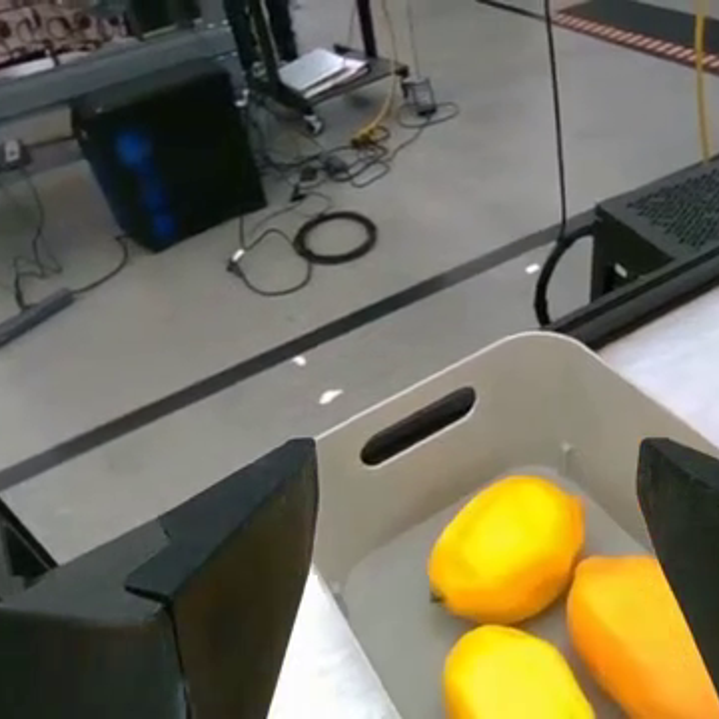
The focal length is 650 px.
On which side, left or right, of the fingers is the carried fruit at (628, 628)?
right

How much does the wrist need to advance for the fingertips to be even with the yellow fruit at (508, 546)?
about 11.6 cm

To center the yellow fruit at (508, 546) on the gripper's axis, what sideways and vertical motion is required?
right: 2.4 cm / down: 9.6 cm

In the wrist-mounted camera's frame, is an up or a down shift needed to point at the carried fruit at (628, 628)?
down

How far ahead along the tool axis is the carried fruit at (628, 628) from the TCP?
about 7.9 cm

